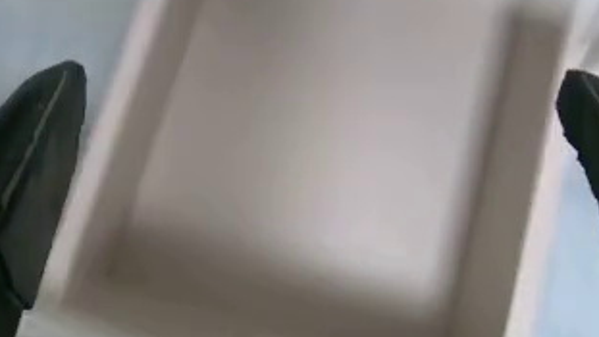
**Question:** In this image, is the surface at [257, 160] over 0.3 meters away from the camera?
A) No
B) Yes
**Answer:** B)

